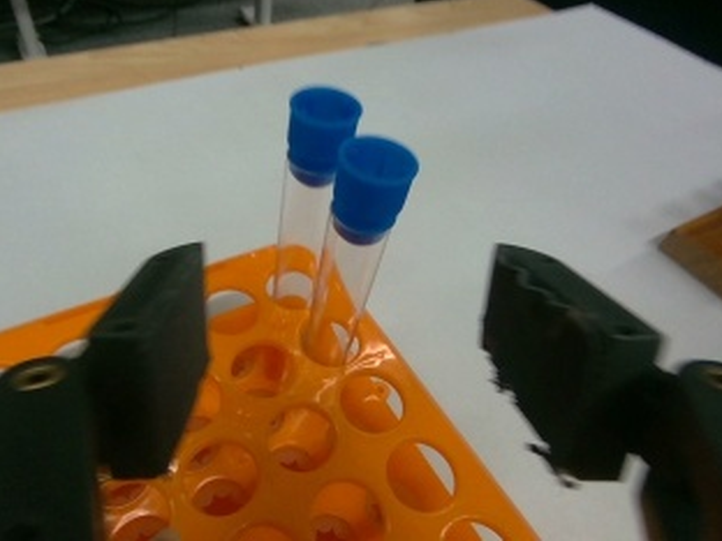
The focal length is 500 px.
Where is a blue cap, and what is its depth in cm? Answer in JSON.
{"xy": [327, 109], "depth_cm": 11.5}
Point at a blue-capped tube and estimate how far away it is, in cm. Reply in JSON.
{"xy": [378, 165], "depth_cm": 10.3}
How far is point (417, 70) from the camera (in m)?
0.377
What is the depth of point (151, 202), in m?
0.253
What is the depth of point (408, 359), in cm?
20.8
